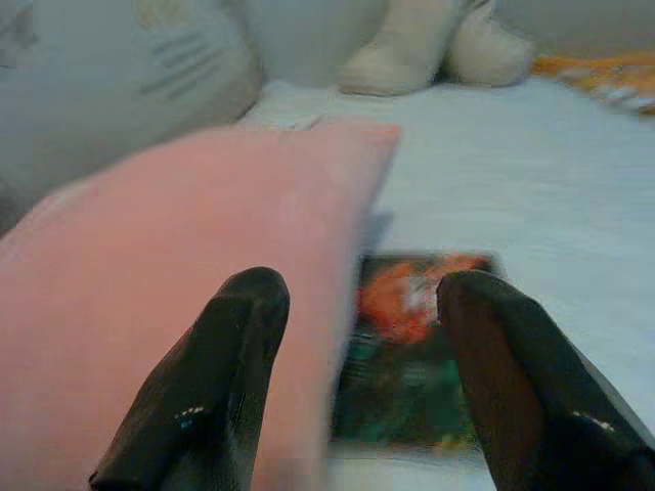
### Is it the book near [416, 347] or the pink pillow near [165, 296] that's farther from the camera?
The book is farther.

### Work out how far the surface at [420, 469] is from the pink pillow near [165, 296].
Roughly 17.0 cm in a straight line.

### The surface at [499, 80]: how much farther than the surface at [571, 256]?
59.1 cm more distance.

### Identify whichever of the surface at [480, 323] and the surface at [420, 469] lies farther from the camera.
My answer is the surface at [420, 469].

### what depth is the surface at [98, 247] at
Its depth is about 20.8 cm.

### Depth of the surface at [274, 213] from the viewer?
24.0 cm, roughly.

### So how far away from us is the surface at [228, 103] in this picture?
The camera is 82.5 cm from the surface at [228, 103].

